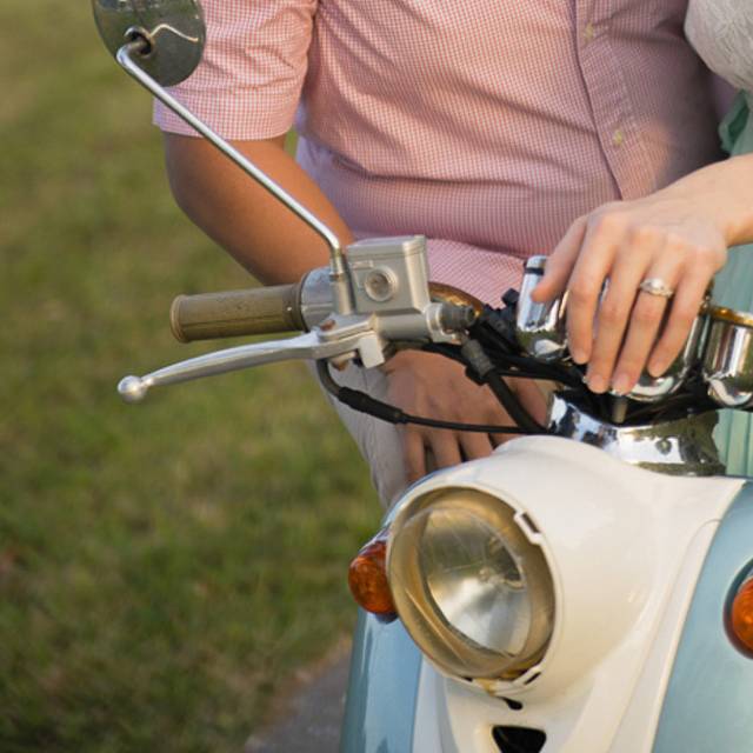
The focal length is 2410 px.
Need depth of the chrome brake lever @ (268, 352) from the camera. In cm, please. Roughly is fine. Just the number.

155

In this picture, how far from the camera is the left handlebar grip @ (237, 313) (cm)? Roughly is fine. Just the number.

163

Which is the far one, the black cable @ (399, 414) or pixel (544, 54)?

pixel (544, 54)

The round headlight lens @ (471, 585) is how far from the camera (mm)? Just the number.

1501

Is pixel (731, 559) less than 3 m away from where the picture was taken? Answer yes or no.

yes

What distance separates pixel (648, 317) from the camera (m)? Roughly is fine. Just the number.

1.47

